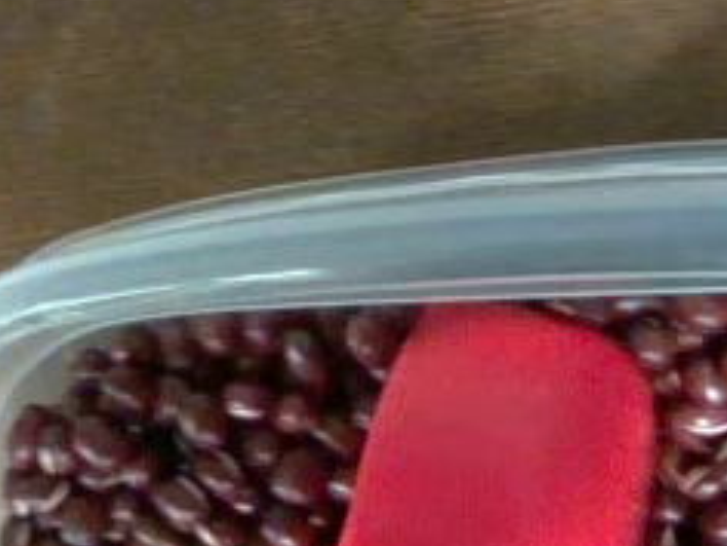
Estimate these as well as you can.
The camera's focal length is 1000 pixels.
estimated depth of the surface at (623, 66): 15.8 centimetres.
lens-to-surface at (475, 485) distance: 10.4 centimetres.
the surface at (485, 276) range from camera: 9.6 centimetres.
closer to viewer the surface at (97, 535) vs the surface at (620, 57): The surface at (97, 535).
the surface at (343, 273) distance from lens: 9.9 centimetres.
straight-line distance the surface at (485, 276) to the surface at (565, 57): 7.6 centimetres.
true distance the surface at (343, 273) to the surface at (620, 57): 7.9 centimetres.
